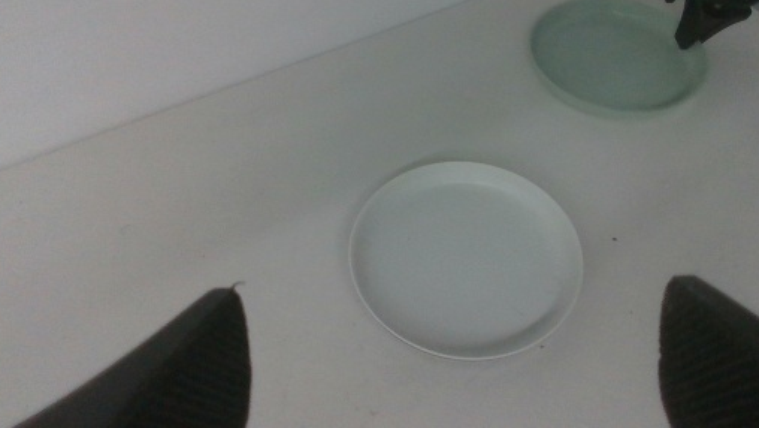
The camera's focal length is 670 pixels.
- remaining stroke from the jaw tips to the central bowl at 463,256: 39 centimetres
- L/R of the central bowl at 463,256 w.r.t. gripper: Right
